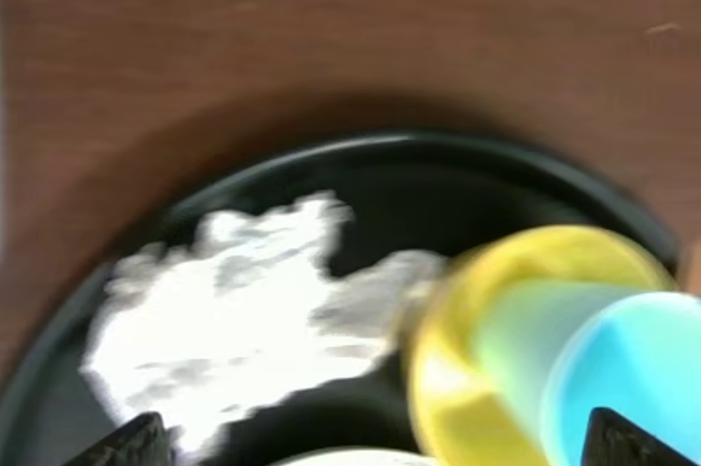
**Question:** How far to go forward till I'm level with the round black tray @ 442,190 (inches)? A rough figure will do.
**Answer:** 7

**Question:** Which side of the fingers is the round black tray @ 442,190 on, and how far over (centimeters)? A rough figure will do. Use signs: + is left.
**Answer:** -3

